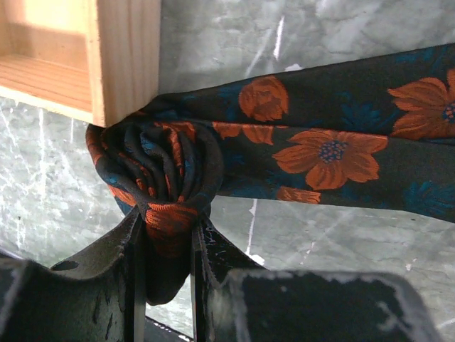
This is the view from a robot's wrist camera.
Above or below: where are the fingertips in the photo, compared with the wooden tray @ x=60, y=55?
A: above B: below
B
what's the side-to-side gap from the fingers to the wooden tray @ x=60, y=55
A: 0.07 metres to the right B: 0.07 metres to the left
B
